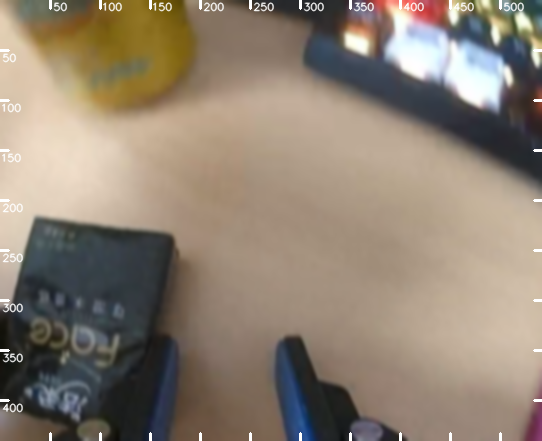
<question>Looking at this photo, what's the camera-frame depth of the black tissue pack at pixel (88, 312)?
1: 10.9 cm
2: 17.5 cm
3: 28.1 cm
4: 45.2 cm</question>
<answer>1</answer>
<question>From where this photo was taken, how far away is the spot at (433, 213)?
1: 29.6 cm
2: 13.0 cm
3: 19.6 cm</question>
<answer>2</answer>
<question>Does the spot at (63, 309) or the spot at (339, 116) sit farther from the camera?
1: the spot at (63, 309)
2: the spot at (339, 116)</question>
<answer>2</answer>
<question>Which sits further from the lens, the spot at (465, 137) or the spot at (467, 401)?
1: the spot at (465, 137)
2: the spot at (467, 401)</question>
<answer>1</answer>
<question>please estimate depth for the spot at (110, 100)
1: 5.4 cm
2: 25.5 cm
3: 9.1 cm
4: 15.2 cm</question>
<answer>4</answer>
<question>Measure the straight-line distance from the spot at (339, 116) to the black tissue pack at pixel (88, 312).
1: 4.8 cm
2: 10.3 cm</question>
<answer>2</answer>
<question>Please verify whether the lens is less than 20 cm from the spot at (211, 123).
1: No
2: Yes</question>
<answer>2</answer>
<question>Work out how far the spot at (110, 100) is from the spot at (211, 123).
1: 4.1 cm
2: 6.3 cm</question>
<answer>1</answer>
